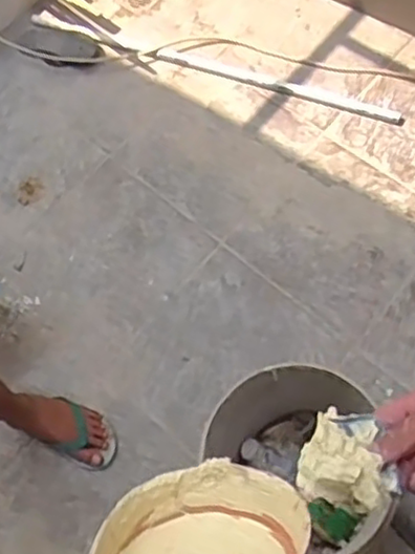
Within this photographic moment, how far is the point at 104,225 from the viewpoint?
180.3cm

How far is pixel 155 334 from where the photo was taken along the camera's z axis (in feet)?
5.47

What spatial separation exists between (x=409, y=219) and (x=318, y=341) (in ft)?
1.27

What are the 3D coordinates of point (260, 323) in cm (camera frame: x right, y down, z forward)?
(12.3, 10.6, 163.0)

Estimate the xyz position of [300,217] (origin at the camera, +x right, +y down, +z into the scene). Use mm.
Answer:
(232, -148, 1724)

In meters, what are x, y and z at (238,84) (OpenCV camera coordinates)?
(0.086, -0.539, 1.907)

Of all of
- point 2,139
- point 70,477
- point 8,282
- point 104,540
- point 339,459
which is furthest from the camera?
point 2,139

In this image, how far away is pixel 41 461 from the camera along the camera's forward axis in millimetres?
1586

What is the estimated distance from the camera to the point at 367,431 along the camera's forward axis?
22.57 inches

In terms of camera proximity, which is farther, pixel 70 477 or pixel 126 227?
pixel 126 227

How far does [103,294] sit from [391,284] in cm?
69.2

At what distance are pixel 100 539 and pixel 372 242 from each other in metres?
1.23

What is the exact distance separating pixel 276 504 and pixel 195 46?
1.61m

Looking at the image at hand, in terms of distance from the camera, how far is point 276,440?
4.897 feet

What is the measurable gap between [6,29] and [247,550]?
5.946ft

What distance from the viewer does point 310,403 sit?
4.369 feet

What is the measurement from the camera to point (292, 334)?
63.26 inches

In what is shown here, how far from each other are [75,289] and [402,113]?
96.8 cm

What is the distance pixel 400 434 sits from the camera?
0.54m

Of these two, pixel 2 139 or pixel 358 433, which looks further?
pixel 2 139

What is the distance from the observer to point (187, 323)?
165.8 centimetres

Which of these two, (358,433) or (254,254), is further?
(254,254)

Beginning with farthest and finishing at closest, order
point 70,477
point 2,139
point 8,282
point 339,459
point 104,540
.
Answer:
1. point 2,139
2. point 8,282
3. point 70,477
4. point 104,540
5. point 339,459
